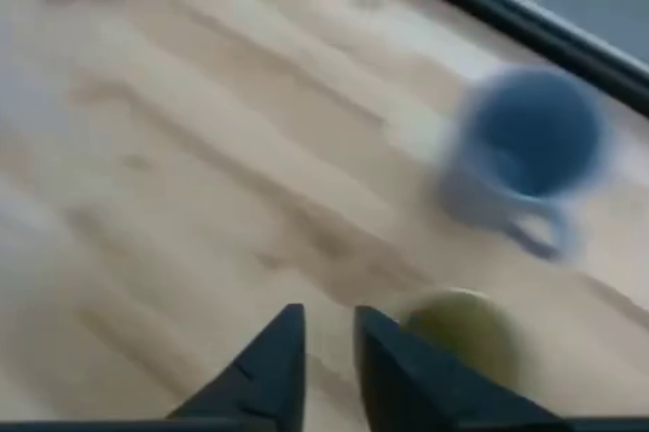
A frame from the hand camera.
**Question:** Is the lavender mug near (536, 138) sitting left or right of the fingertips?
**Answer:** right

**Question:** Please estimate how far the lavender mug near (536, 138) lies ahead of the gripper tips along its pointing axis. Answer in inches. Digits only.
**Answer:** 9.1

